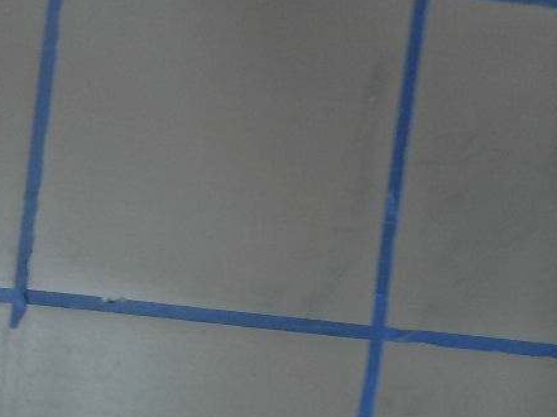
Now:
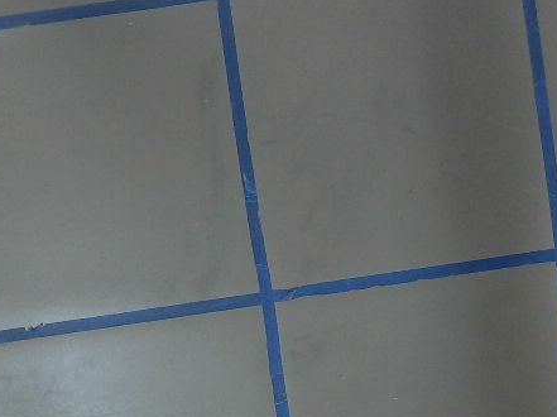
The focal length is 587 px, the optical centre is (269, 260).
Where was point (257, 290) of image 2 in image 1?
[368, 322]
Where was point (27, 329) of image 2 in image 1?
[104, 300]
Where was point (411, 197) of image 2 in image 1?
out of view
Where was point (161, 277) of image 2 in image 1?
[267, 280]
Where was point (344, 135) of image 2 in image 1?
[509, 178]
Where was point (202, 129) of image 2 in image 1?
[358, 130]
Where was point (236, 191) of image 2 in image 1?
[376, 208]
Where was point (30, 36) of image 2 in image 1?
out of view
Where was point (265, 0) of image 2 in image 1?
[465, 6]
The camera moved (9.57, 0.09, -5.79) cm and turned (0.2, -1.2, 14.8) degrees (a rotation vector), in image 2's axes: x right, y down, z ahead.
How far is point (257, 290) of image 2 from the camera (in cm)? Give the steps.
In image 1: (368, 322)
Lens distortion: small
With the camera's turn undone = (368, 322) rotated by (-0.2, 1.2, -14.8) degrees = (393, 295)
Shift in x = 393 - 257 = 136 px
Pixels from centre = 393 - 269 = 124 px
Depth = (focal length * move right - pixels from centre * move ahead) / shift = (587 * 9.57 - 124 * (-5.79)) / 136 = (5617.59 - (-717.96)) / 136 = 6335.55 / 136 = 46.6 cm
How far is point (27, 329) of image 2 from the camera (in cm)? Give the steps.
In image 1: (104, 300)
Lens distortion: small
With the camera's turn undone = (104, 300) rotated by (-0.2, 1.2, -14.8) degrees = (133, 341)
Shift in x = 133 - 27 = 106 px
Pixels from centre = 133 - 269 = -136 px
Depth = (focal length * move right - pixels from centre * move ahead) / shift = (587 * 9.57 - (-136) * (-5.79)) / 106 = (5617.59 - 787.44) / 106 = 4830.15 / 106 = 45.6 cm
